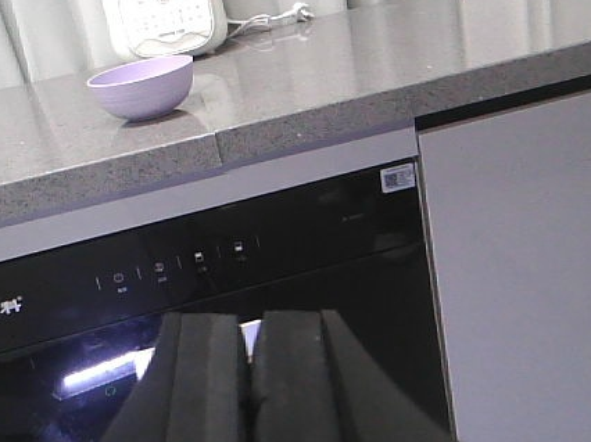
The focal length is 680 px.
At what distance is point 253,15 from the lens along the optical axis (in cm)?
132.3

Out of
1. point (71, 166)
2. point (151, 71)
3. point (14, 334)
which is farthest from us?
point (151, 71)

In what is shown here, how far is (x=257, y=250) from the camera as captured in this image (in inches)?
31.71

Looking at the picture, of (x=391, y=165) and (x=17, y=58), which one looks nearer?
(x=391, y=165)

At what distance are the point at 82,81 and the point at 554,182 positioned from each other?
79.5cm

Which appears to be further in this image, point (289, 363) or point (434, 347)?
point (434, 347)

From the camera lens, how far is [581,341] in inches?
36.93

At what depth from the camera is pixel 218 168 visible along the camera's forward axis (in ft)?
2.47

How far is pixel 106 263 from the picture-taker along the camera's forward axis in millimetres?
773

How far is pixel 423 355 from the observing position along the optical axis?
0.90 meters

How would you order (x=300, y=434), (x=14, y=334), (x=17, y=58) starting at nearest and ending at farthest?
(x=300, y=434) → (x=14, y=334) → (x=17, y=58)

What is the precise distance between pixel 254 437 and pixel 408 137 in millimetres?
728

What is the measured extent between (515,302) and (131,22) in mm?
720

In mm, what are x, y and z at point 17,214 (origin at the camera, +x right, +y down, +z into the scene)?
(-297, -7, 718)

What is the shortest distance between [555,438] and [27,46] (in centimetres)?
109.1

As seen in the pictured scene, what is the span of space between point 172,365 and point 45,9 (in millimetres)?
1292

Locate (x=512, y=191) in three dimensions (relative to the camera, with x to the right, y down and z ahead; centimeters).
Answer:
(25.7, -3.6, 83.9)

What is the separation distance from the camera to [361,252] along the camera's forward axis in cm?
83.4

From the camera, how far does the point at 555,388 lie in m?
0.96

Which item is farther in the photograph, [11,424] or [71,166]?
[11,424]

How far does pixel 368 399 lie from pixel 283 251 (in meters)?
0.72

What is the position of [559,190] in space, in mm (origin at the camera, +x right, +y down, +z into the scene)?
(316, -38, 851)

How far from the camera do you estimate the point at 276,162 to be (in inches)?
30.26
